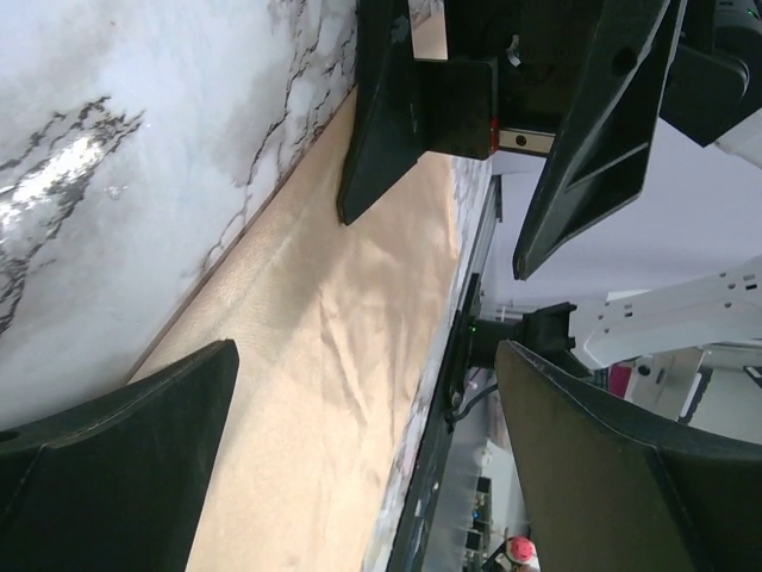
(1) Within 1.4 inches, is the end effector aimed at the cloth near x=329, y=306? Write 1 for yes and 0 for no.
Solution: 0
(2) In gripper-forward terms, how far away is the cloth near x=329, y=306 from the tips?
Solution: Approximately 57 millimeters.
